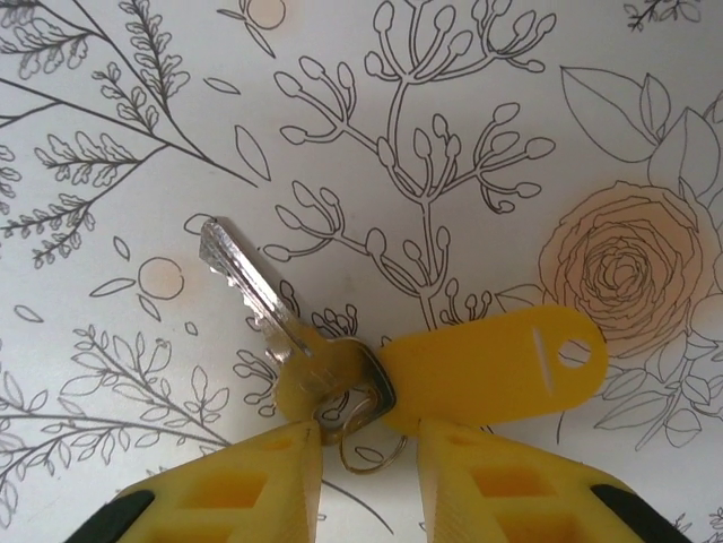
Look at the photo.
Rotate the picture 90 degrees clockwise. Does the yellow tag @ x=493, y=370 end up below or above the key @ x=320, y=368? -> Below.
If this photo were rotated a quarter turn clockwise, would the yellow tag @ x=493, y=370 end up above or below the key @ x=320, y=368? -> Below.
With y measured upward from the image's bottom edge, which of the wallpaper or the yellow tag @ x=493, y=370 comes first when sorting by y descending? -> The wallpaper.
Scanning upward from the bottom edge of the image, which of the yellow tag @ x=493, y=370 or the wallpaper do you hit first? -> The yellow tag.
